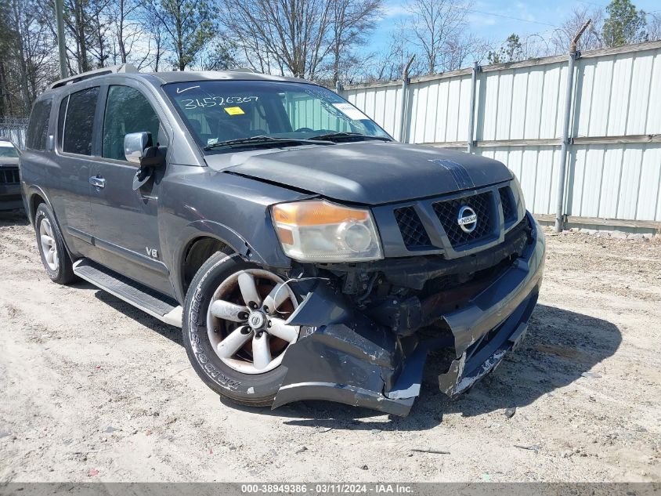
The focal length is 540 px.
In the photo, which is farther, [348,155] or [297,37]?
[297,37]

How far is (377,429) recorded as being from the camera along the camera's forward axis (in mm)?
2738

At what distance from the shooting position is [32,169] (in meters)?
5.58

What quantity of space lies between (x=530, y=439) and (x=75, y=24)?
40.7m

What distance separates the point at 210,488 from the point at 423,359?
1197mm

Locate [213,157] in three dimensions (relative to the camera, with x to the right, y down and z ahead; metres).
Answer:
(-0.70, -0.55, 3.27)

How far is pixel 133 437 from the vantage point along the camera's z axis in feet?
9.00

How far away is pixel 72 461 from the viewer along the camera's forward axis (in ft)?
8.35

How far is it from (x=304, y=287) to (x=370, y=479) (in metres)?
0.92

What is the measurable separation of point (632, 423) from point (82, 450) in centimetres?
273

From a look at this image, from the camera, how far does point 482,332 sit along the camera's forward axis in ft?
8.96

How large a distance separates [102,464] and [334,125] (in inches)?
107

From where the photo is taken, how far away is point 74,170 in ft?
15.1

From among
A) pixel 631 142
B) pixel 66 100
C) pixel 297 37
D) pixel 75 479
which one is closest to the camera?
pixel 75 479

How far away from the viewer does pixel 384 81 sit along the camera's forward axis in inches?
460

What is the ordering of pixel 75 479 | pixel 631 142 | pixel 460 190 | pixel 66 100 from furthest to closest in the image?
pixel 631 142 → pixel 66 100 → pixel 460 190 → pixel 75 479

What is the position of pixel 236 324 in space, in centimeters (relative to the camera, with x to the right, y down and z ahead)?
(-53, 44, 310)

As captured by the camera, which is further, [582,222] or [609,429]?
[582,222]

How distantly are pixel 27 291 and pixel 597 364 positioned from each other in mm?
5246

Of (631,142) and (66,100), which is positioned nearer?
(66,100)

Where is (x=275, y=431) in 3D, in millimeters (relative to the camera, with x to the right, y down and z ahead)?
(-281, 934, 2768)

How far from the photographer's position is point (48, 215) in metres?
5.40

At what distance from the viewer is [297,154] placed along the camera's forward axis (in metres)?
3.14
